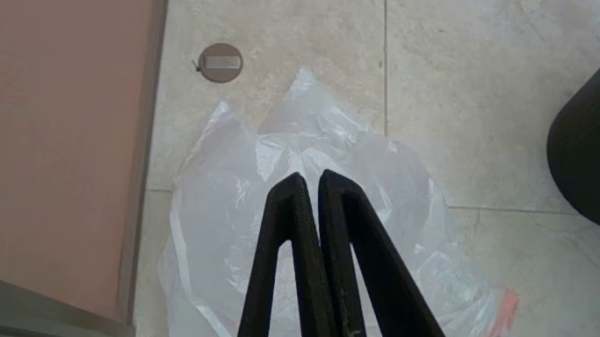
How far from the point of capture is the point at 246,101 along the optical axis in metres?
0.78

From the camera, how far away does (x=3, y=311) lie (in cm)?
30.7

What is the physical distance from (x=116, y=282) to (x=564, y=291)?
53.2cm

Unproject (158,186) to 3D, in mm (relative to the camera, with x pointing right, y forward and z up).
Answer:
(-180, 726, -23)

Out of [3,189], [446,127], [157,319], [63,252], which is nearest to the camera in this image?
[3,189]

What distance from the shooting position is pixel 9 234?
330mm

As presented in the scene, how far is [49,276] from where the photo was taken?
0.39 metres

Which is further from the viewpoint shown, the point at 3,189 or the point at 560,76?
the point at 560,76

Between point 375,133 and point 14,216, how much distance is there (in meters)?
0.48

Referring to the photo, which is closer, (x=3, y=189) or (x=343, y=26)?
(x=3, y=189)

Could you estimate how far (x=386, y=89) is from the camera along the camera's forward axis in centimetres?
81.1

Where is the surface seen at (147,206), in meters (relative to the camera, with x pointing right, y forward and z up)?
(-0.191, 0.709, -0.048)

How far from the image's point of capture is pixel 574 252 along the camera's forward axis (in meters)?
0.74

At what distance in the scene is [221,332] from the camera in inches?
21.00

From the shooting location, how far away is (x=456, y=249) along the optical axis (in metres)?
0.68

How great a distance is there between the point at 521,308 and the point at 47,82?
0.59 meters

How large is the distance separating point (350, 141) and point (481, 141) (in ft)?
0.66
